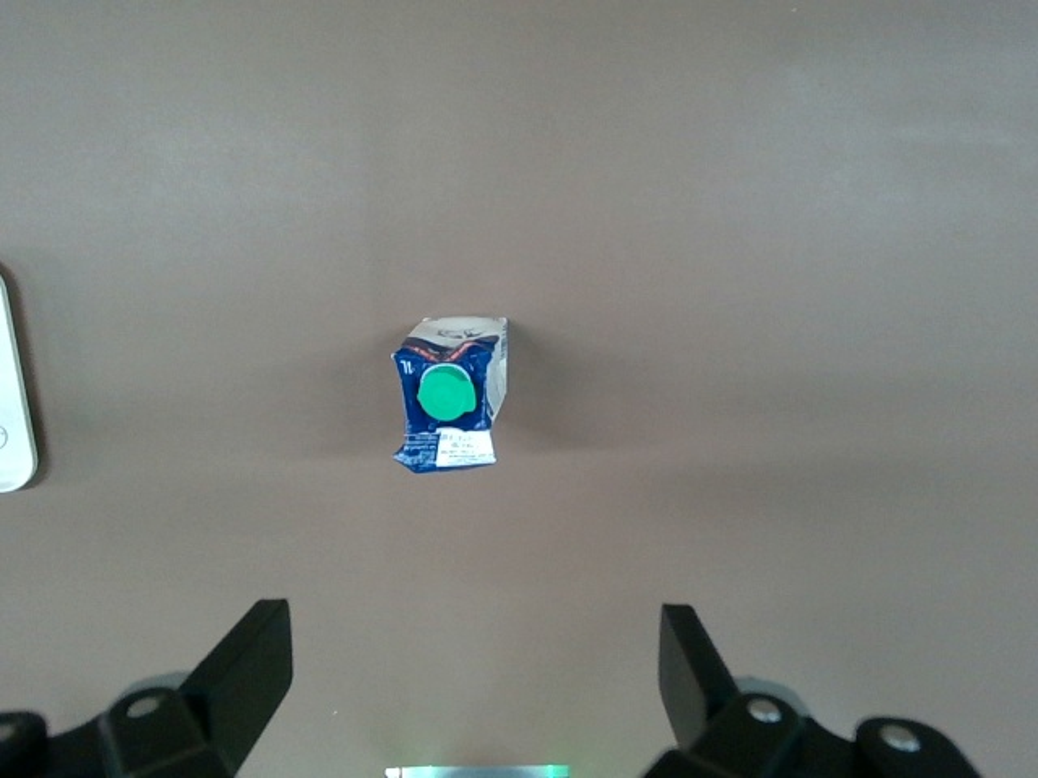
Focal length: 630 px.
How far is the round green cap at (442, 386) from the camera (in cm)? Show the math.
Physical span ≈ 3.4 cm
Opposite edges: (432, 366), (458, 417)
Apparent span = √((458 − 432)² + (417 − 366)²) = 57 px
Distance = focal length × physical span ÷ apparent span = 630 × 3.4 ÷ 57 = 37.6 cm
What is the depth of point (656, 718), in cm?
65.1
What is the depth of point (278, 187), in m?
0.532
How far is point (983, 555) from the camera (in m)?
0.610
